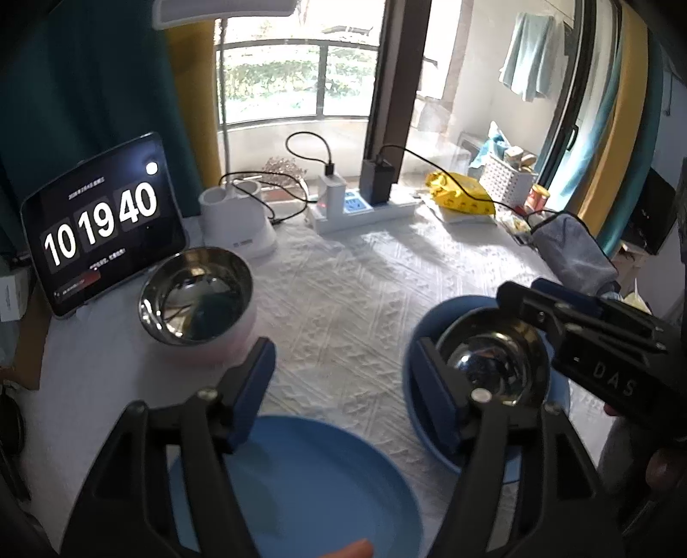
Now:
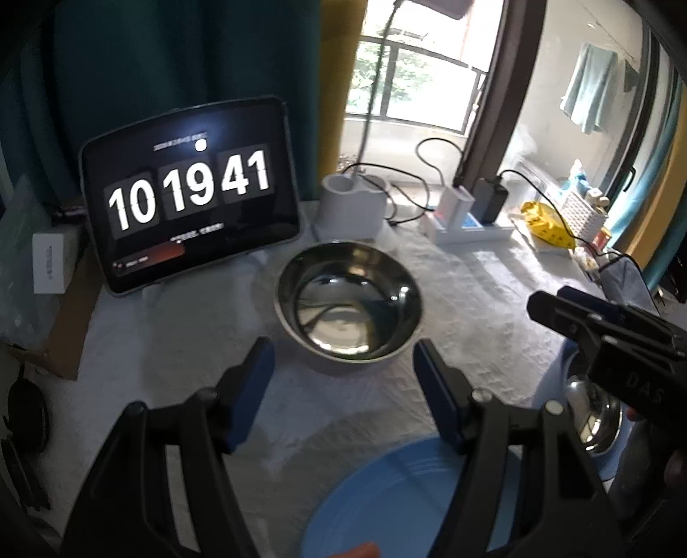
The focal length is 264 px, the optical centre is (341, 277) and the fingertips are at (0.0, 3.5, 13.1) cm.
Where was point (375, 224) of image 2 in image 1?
[254, 226]
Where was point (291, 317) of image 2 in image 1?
[155, 320]
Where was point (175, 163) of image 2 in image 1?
[84, 206]
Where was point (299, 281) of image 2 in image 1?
[164, 290]
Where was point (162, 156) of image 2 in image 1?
[75, 202]
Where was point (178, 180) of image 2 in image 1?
[88, 220]
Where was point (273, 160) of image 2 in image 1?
[155, 189]
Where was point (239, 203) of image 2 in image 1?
[135, 229]
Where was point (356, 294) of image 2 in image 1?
[208, 291]
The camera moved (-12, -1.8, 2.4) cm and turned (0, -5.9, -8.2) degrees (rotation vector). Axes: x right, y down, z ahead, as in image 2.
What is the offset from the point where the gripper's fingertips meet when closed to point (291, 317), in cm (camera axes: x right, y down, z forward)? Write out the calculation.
Same point in image 1: (155, 320)
Lens distortion: too large to triangulate
Estimated depth ≈ 19.2 cm
Right of the camera = (x − centre x) × depth ÷ focal length = (291 − 341) × 19.2 ÷ 264 = -3.6 cm
Down from the camera = (y − centre y) × depth ÷ focal length = (317 − 277) × 19.2 ÷ 264 = 2.9 cm
From the fingertips = (right, down, depth) − fingertips = (-3.6, 2.9, 19.2) − (0.0, 3.5, 13.1) = (-3.6, -0.6, 6.1) cm
Between the fingers? no
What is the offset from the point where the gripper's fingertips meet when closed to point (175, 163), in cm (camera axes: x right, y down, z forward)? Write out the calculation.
Same point in image 1: (84, 206)
Lens distortion: too large to triangulate
Estimated depth ≈ 21.5 cm
Right of the camera ≈ -17.2 cm
Down from the camera ≈ -11.8 cm
From the fingertips = (right, down, depth) − fingertips = (-17.2, -11.8, 21.5) − (0.0, 3.5, 13.1) = (-17.2, -15.3, 8.4) cm
Between the fingers? no
